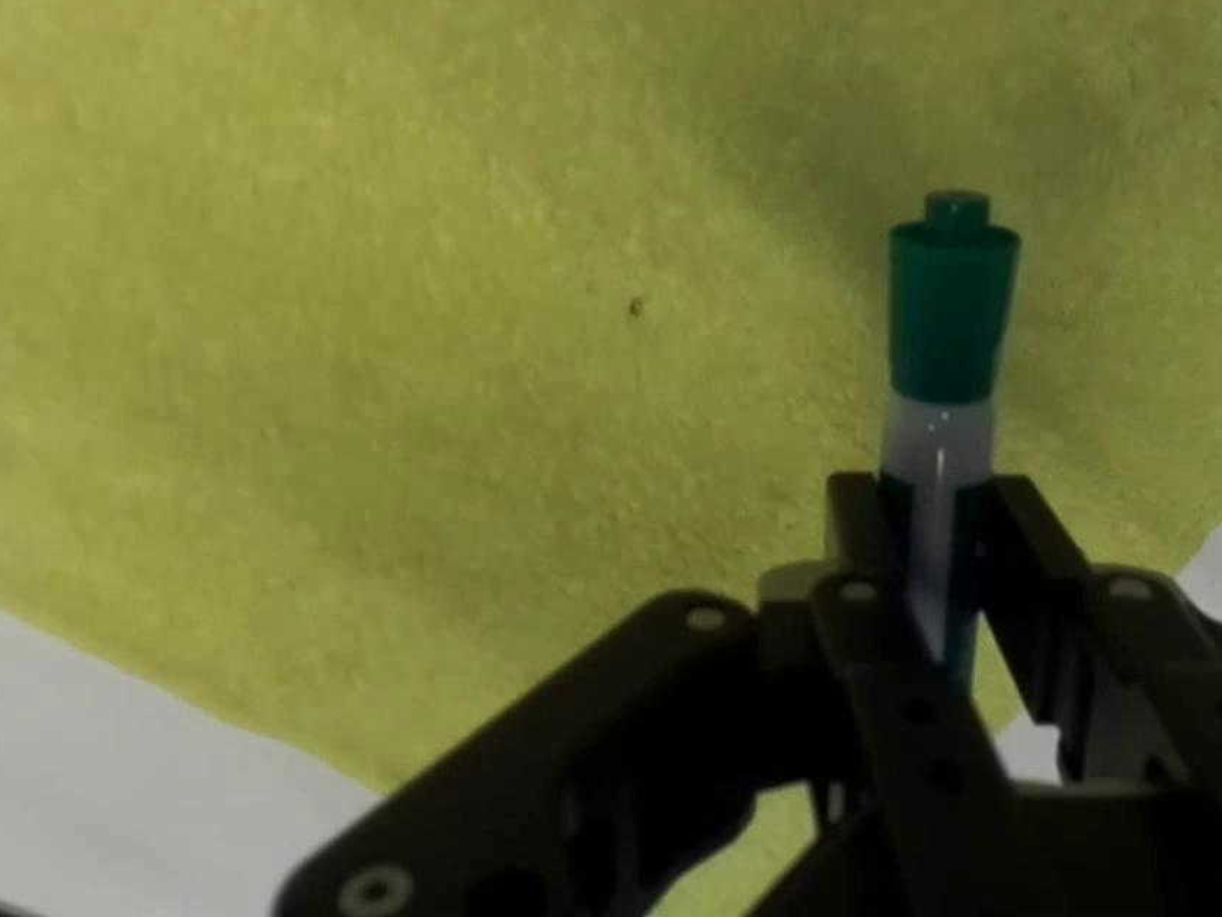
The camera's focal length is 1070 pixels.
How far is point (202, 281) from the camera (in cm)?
22.8
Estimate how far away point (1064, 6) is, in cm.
22.9
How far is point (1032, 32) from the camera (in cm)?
23.0
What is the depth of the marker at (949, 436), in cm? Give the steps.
Physical span ≈ 1.6 cm
Endpoints: (885, 429), (992, 441)
Span in pixels = sqrt((992 - 885)^2 + (441 - 429)^2) = 108 px
Depth = focal length * physical span / span in pixels = 1070 * 1.6 / 108 = 15.9 cm
